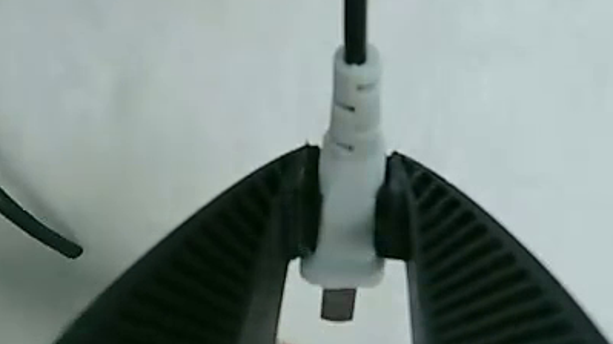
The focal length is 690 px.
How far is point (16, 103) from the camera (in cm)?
22.2
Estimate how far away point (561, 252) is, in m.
0.244
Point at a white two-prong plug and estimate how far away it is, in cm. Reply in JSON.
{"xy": [355, 112], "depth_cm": 12.0}
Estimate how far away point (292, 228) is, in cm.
11.9
